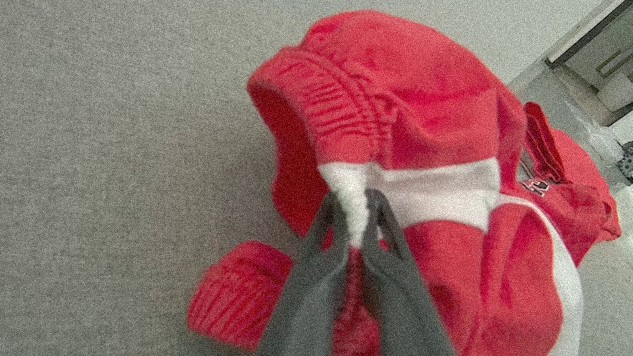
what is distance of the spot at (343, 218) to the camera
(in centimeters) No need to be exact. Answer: 9 centimeters.
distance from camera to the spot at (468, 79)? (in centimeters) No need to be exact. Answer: 11 centimeters.
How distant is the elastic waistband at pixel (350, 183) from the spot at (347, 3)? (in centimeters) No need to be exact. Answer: 71 centimeters.
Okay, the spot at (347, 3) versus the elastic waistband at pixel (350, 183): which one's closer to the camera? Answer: The elastic waistband at pixel (350, 183).
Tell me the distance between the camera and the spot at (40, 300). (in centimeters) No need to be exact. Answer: 11 centimeters.
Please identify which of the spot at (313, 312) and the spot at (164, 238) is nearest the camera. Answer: The spot at (313, 312).
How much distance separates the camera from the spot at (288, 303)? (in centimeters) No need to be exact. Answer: 7 centimeters.
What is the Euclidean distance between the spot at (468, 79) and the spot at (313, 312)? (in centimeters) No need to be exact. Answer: 8 centimeters.
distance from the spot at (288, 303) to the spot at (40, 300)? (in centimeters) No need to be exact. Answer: 8 centimeters.
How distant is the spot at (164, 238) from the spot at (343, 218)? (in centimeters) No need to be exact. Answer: 8 centimeters.
